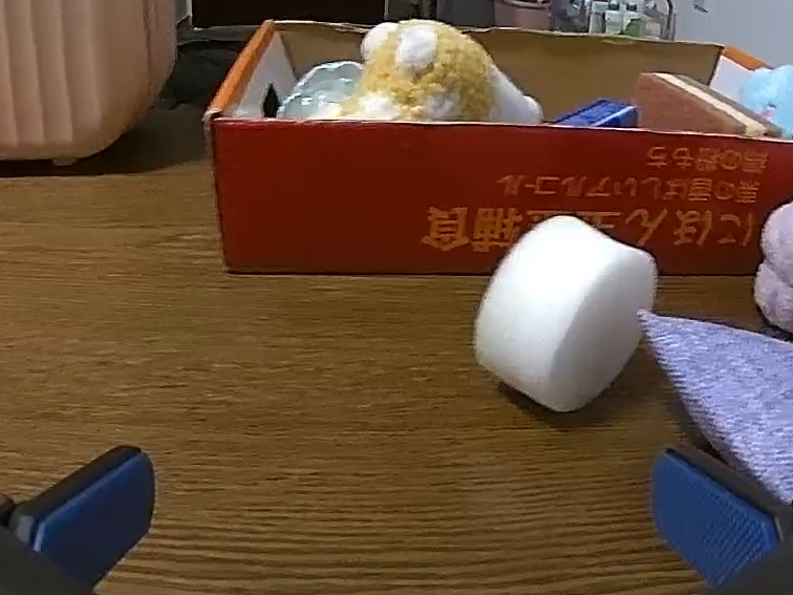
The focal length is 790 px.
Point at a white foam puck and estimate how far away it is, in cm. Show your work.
Location: (563, 311)
Edge pixels: (523, 395), (603, 234)
Size in pixels = sqrt((603 - 523)^2 + (395 - 234)^2) = 180 px
Physical size ≈ 5.6 cm
Distance from the camera = focal length * physical size / size in pixels = 790 * 5.6 / 180 = 24.6 cm
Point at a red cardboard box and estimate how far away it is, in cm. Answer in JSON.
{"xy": [516, 200], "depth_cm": 32.7}
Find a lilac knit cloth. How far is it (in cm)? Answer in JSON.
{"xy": [789, 400], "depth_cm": 19.7}
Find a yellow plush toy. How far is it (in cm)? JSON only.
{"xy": [432, 75], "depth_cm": 34.2}
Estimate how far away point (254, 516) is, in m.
0.212
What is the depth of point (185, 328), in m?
0.297
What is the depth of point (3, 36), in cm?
38.9
